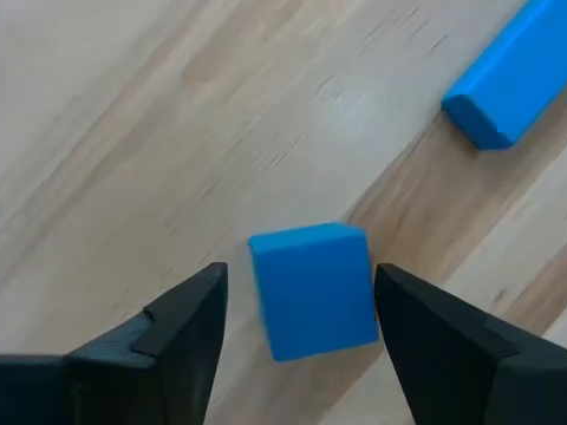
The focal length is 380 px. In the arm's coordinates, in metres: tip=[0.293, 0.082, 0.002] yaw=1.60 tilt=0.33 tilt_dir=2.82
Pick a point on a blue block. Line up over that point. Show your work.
Blue block: pixel (558, 31)
Where the gripper would land: (308, 282)
Error right in the image: about 0.079 m
Error up in the image: about 0.075 m
Image right, in the arm's axes = (cos(yaw), sin(yaw)) = (cos(1.60), sin(1.60)) = (-0.029, 1.000)
Image up, in the arm's axes = (-sin(yaw), cos(yaw)) = (-1.000, -0.029)
Move = error right * image right + error up * image up = 0.079 * (-0.029, 1.000) + 0.075 * (-1.000, -0.029) = (-0.077, 0.077) m
New position = tip + move = (0.293, 0.082) + (-0.077, 0.077) = (0.216, 0.159) m
Length of the move = sqrt((-0.077)^2 + 0.077^2) = 0.109 m
Lined up before the move (within 0.02 m)? 0.109 >= 0.02, so no
